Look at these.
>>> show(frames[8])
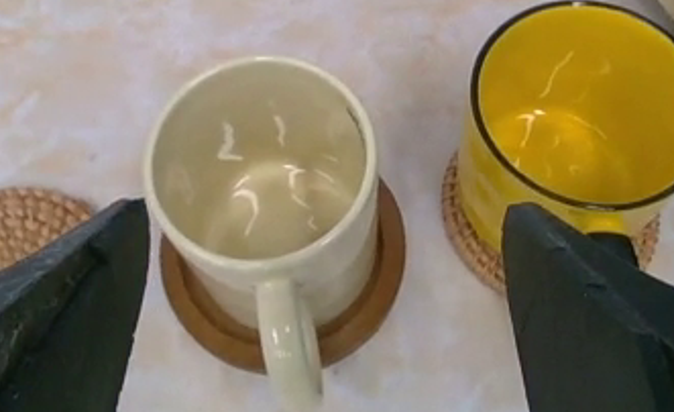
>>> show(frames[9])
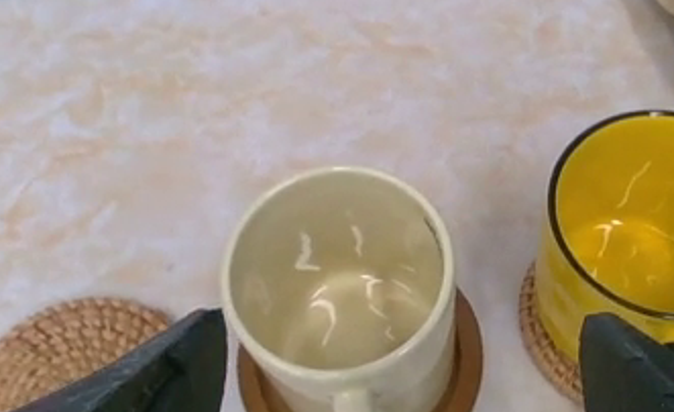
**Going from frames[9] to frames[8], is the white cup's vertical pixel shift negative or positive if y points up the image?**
Positive

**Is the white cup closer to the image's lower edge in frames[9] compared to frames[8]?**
Yes

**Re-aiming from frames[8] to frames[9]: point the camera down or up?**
Up

